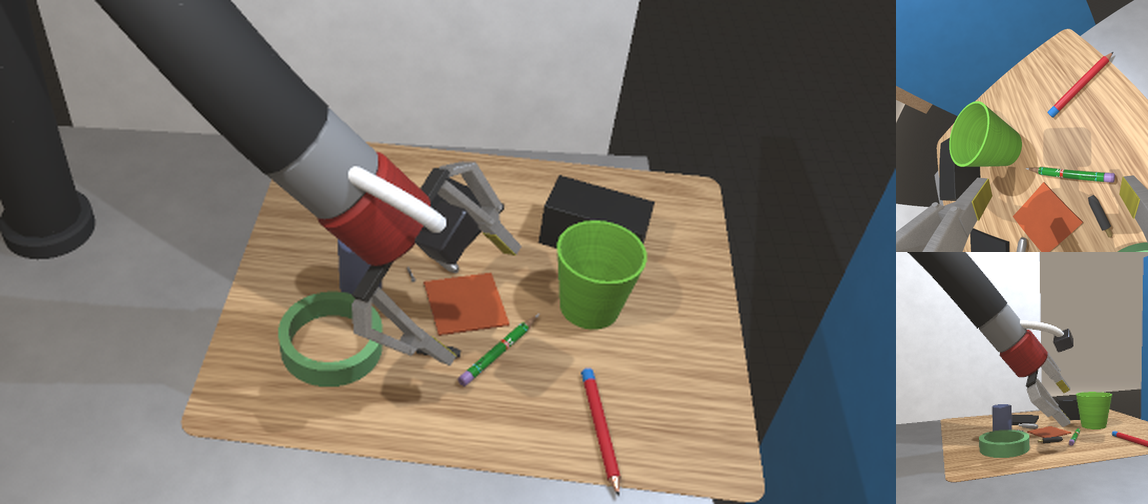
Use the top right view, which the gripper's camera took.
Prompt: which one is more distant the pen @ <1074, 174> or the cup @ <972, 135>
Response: Between the pen @ <1074, 174> and the cup @ <972, 135>, the greater distance from the camera belongs to the cup.

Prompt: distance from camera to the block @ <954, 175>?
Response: The image puts the block @ <954, 175> at a depth of 232 mm.

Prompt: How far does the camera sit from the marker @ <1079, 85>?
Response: The z-distance from the camera to the marker @ <1079, 85> is 205 mm.

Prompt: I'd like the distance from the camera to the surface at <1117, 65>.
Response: In this image, the depth of the surface at <1117, 65> is roughly 192 mm.

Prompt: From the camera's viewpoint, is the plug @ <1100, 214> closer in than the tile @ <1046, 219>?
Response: yep

